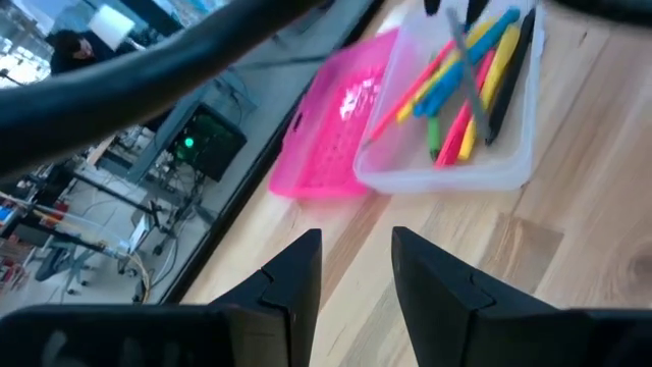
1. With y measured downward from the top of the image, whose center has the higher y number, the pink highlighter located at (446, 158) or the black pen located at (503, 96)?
The pink highlighter.
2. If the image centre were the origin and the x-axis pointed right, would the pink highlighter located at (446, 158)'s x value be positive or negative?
Positive.
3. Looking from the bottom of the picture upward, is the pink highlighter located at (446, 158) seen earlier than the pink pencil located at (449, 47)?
Yes.
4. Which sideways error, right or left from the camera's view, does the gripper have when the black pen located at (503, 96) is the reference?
Left.
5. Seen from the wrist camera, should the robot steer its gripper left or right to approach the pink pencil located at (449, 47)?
Right.
